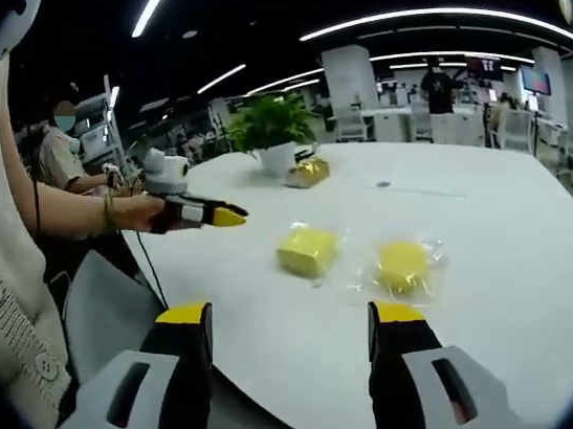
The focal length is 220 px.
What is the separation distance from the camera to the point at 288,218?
22.17 inches

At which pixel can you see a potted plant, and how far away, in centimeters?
[276, 130], 79.6 centimeters

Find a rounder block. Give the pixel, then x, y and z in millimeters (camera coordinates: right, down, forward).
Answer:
[404, 266], at (163, 73, 269)

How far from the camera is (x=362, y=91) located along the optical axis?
4455 mm

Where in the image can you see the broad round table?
[498, 274]

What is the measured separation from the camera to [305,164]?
72.0 cm

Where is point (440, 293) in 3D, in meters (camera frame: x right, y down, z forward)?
(0.216, 0.114, 0.243)

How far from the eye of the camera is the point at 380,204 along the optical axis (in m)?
0.507

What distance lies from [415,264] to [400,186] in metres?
0.364

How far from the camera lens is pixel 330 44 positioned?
164.18 inches

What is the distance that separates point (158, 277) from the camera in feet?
1.444

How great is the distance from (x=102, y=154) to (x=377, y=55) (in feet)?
19.404

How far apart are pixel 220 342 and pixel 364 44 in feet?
20.194

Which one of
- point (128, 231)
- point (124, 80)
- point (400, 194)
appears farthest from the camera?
point (124, 80)

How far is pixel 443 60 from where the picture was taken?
3414 millimetres

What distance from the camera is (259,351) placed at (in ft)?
0.813

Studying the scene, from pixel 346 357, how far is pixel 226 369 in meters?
0.150

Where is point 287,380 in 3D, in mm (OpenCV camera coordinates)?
(1, 192, 203)

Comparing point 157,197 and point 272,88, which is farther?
point 272,88
